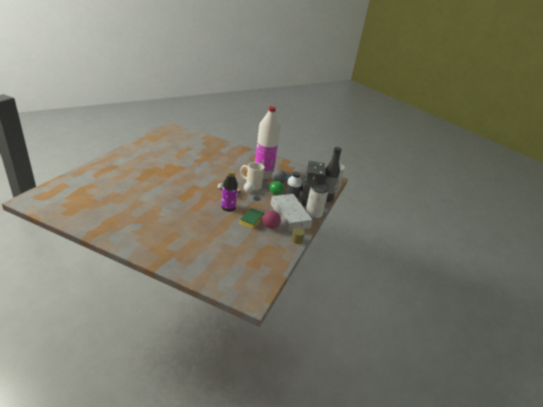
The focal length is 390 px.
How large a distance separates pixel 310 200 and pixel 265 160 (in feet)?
1.001

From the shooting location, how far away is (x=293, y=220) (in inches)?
55.41

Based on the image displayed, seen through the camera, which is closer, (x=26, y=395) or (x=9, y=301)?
(x=26, y=395)

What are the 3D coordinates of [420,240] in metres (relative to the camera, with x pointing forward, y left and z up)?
(2.561, -0.978, -0.242)

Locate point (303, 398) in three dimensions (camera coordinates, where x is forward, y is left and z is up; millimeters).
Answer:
(1563, -128, -781)

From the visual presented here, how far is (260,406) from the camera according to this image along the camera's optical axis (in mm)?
1513

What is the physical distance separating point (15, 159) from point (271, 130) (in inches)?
60.81

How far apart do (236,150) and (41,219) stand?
2.967 feet

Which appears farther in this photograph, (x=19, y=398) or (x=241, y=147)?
(x=241, y=147)

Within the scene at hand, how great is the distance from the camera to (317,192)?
1438mm

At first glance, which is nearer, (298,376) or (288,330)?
(298,376)

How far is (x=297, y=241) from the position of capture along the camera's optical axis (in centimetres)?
135.4

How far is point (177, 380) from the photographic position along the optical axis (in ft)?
5.118

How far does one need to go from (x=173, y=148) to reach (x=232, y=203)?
562 mm

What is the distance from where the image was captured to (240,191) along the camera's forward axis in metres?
1.578

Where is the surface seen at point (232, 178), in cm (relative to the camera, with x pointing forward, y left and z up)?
(140.6, 14.2, 9.0)

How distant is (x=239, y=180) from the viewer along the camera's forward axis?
5.496 ft

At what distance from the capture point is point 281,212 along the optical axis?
1.457m

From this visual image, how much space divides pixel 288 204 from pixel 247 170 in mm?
282

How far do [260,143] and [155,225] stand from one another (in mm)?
559

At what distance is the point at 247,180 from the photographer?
63.85 inches
